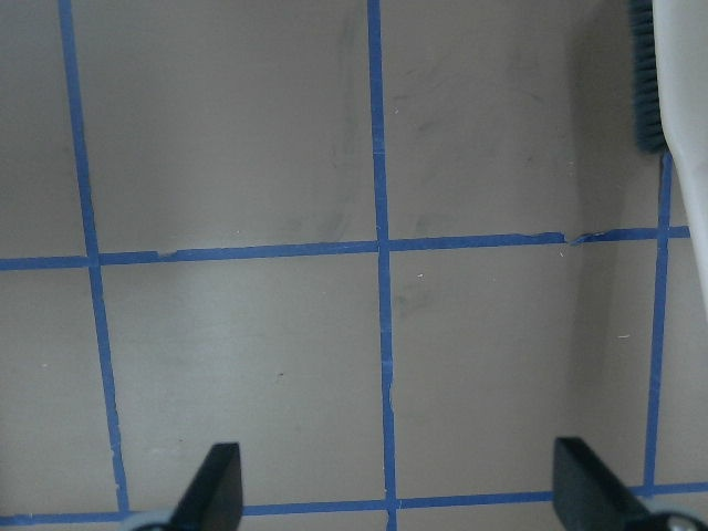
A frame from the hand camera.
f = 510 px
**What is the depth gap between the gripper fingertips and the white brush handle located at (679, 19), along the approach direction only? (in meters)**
About 0.217 meters.

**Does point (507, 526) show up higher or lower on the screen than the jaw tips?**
Lower.

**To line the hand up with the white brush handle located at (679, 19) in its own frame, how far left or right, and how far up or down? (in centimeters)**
Right by 21.5 centimeters, up by 21.3 centimeters.

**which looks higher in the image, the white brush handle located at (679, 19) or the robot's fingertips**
The white brush handle located at (679, 19).

